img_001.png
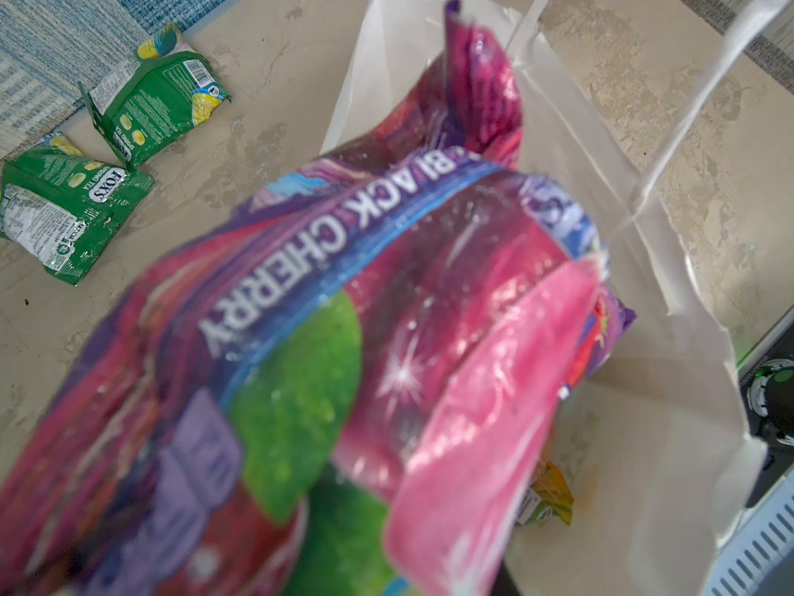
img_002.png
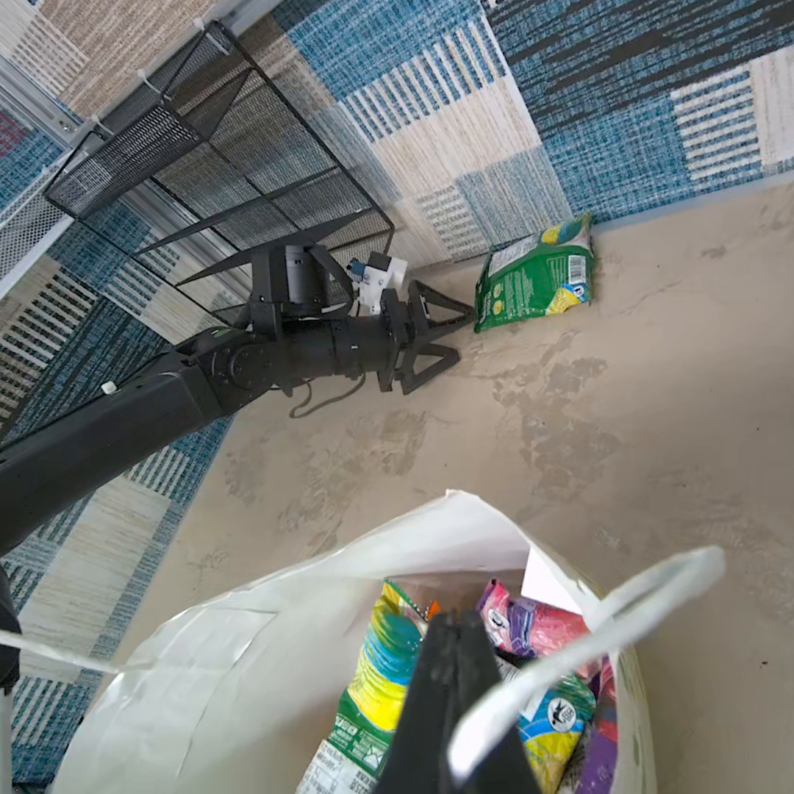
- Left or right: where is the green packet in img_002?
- Right
